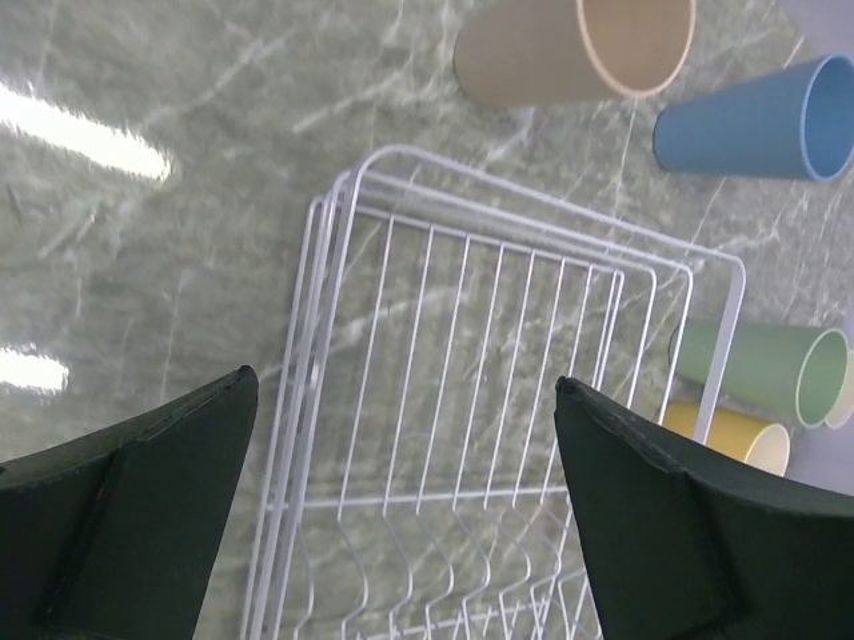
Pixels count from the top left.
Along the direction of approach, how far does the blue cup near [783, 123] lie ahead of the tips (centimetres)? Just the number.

26.1

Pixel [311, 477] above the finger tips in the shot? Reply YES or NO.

NO

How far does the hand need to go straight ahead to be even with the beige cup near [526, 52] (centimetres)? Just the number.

21.7

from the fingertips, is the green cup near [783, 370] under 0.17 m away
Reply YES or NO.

NO

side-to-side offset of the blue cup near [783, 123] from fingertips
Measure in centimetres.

25.4 to the right

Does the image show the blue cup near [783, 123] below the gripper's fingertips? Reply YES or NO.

NO

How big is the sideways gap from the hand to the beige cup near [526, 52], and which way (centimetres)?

5.9 to the right

